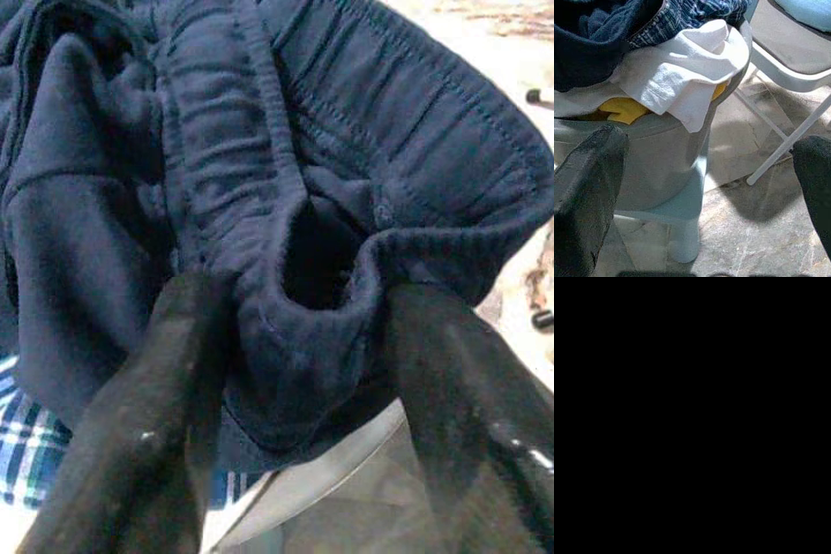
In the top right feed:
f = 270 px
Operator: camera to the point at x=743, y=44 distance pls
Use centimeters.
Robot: About 26.4 cm
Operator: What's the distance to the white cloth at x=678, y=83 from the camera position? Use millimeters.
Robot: About 195 mm
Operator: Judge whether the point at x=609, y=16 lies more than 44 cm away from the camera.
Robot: No
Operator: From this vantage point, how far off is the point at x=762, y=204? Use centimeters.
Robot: About 81.8 cm
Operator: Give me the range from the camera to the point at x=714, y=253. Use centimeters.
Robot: About 72.6 cm
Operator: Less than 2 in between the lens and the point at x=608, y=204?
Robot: No
